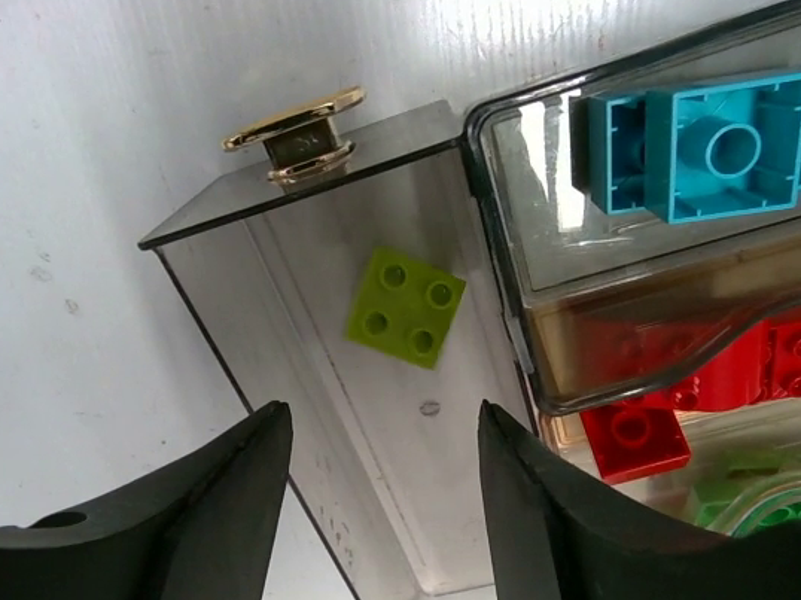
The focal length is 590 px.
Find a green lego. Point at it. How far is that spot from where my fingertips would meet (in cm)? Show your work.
Where the fingertips would meet: pixel (383, 414), depth ≈ 14.9 cm
Green lego: pixel (405, 302), depth ≈ 18.2 cm
Ahead = object depth − fingertip depth = 18.2 − 14.9 = 3.3 cm
Right of the fingertips ≈ 0.5 cm
Down from the fingertips ≈ -3.1 cm
Straight-line distance = √(ahead² + right² + down²) = √(3.3² + 0.5² + (-3.1)²) = 4.6 cm
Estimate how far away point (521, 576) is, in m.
0.094
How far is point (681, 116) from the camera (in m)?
0.142
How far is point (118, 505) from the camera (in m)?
0.080
